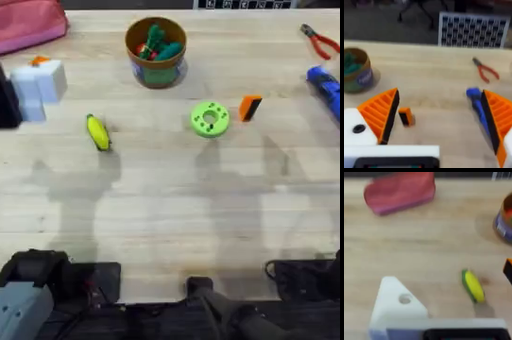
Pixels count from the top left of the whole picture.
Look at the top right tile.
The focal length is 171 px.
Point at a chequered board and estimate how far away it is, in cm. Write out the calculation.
Position in the image: (472, 30)
Edges: (438, 28), (506, 33)
Apparent size = sqrt((506 - 438)**2 + (33 - 28)**2) = 68 px
Physical size ~ 62.9 cm
Distance from the camera = focal length * physical size / apparent size = 171 * 62.9 / 68 = 158.2 cm
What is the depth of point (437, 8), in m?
2.897
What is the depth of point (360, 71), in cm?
49.9
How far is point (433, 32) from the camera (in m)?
2.438
